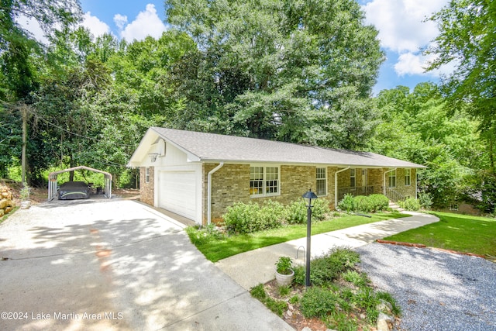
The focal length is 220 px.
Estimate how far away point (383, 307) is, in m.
3.36
